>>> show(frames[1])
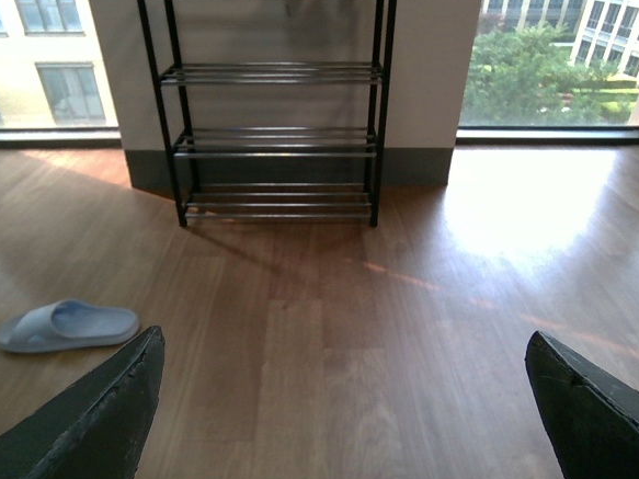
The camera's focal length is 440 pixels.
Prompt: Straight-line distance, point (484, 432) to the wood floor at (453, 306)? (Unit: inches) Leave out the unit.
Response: 10.7

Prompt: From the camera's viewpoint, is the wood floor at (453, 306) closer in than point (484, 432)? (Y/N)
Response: N.

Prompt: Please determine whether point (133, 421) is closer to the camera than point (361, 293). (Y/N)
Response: Y.

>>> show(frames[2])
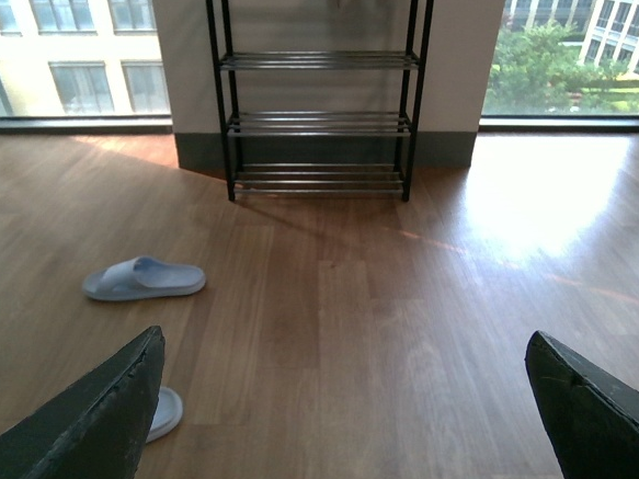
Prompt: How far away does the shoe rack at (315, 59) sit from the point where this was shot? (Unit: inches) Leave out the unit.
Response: 46.4

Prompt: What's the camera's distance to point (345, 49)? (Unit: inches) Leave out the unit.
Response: 47.2

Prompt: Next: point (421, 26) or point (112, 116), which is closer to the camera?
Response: point (421, 26)

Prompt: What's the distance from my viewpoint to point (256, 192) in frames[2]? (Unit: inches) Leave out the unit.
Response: 49.5

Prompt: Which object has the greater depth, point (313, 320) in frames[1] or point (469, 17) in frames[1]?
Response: point (469, 17) in frames[1]

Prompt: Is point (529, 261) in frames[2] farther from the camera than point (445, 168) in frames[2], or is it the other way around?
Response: point (445, 168) in frames[2]

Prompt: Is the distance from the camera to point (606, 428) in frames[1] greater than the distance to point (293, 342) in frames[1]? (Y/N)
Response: N.

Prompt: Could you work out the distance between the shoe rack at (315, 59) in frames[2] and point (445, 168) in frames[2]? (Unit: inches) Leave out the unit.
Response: 22.0

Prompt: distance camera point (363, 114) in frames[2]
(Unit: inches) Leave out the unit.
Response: 52.1

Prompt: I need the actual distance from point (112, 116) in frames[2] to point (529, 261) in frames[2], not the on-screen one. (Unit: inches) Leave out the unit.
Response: 60.9

